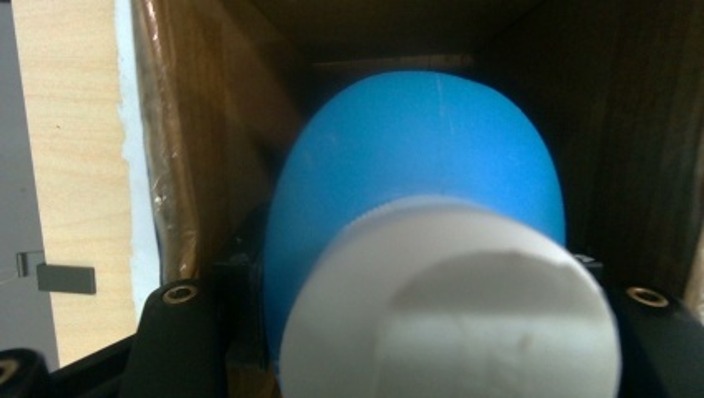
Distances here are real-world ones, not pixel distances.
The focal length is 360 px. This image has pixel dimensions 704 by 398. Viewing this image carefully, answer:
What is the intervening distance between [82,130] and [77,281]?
11.4 cm

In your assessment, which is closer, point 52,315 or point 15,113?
point 15,113

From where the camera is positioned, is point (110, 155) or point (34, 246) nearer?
point (110, 155)

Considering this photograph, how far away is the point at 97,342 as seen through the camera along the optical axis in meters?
0.279

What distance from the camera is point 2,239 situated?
0.979ft

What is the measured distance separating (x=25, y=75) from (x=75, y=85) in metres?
0.037

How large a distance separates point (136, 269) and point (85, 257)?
1.62 inches

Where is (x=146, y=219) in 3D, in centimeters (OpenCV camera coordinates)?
(-14.7, 1.5, 25.7)

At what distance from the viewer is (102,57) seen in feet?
0.798

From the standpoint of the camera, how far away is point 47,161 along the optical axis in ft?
0.850

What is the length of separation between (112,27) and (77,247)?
0.161 m

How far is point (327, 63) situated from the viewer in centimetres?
21.6

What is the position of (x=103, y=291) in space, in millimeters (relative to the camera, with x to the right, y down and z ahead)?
(-189, 70, 271)

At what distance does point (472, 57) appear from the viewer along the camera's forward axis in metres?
0.209

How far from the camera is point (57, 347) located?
285mm

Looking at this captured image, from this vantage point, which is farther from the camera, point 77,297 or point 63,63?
point 77,297

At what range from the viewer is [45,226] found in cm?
26.7
